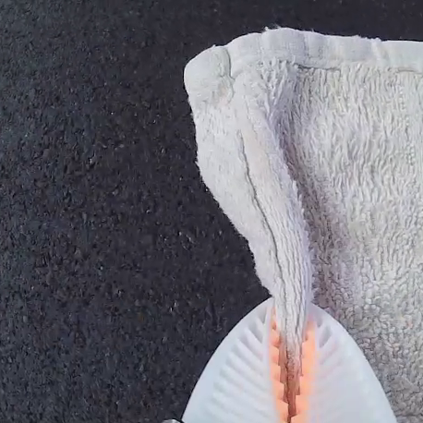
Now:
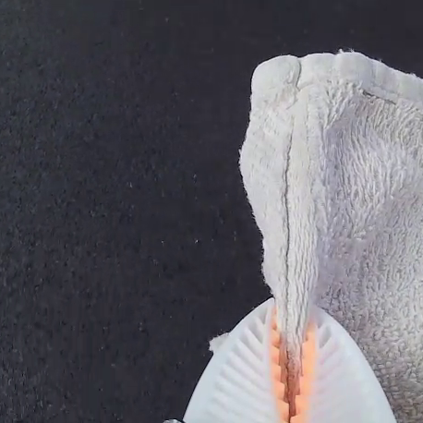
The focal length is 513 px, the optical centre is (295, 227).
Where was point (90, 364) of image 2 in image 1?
out of view
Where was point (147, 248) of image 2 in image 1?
out of view
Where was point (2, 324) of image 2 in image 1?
out of view
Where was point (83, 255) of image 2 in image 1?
out of view
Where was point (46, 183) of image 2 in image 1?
out of view
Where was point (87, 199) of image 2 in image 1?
out of view
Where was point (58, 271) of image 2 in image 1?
out of view
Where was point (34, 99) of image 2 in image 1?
out of view
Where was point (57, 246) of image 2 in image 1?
out of view
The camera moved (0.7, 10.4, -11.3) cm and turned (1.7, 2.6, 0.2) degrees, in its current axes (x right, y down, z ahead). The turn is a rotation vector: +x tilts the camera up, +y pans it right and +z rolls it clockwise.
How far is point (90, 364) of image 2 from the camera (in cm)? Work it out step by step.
Match in image 1: out of view, so can't triangulate
Depth ≈ 18.2 cm
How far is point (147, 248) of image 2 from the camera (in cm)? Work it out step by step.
Match in image 1: out of view, so can't triangulate
Depth ≈ 19.7 cm
